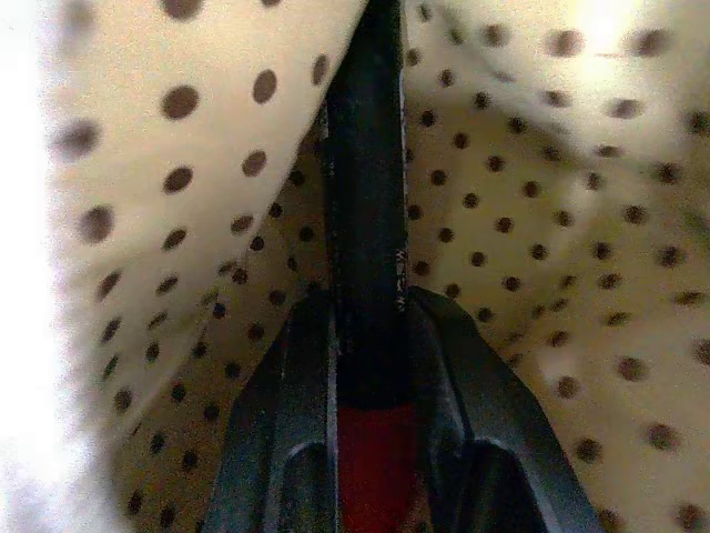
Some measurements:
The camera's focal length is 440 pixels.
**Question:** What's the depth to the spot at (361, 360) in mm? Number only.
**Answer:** 90

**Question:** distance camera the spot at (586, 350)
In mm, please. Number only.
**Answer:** 86

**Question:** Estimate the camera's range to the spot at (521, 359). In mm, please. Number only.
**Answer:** 97

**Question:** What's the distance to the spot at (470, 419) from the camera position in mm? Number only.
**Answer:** 62

